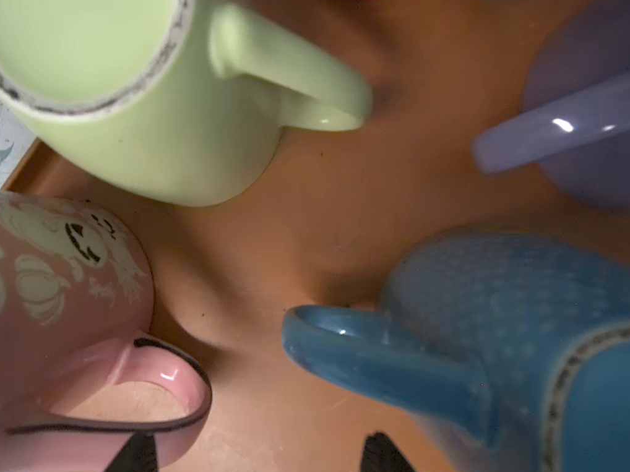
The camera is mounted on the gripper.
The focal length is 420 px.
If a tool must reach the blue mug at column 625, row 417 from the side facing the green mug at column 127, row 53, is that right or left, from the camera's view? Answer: left
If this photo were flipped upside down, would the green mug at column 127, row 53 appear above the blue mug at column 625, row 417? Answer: no
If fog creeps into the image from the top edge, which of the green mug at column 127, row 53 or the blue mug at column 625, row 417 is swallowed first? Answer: the green mug
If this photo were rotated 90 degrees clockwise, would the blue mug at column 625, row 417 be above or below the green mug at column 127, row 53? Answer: below
